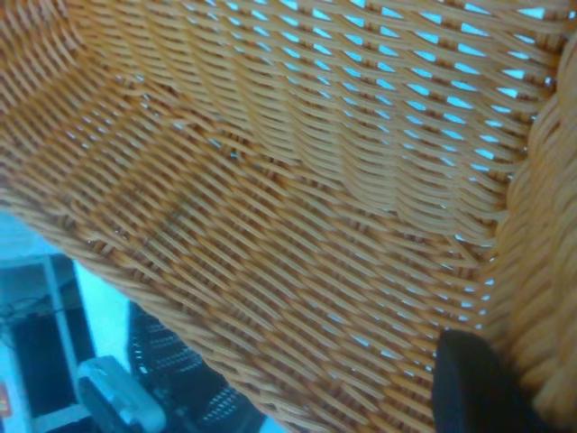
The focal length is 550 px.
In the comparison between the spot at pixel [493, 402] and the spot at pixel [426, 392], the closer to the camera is the spot at pixel [493, 402].
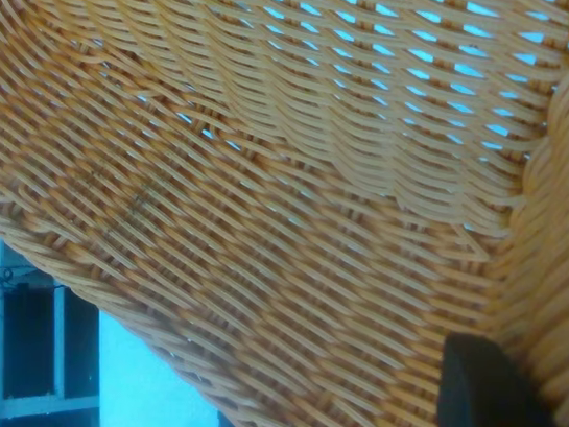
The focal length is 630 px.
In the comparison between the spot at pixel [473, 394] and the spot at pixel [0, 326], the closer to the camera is the spot at pixel [473, 394].
